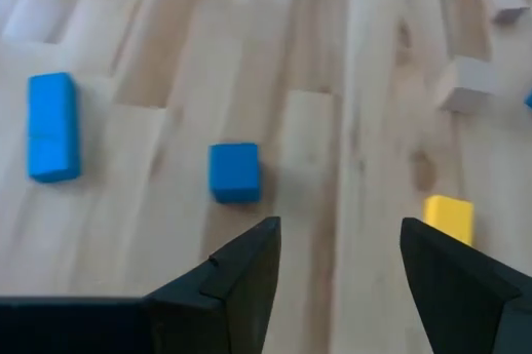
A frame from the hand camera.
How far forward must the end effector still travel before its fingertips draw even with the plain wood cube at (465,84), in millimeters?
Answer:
159 mm
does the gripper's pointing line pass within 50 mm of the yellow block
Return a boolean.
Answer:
false
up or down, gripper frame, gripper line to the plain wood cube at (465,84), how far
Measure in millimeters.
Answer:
up 36 mm
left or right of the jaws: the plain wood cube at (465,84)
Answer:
right
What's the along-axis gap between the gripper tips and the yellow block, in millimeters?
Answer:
108 mm
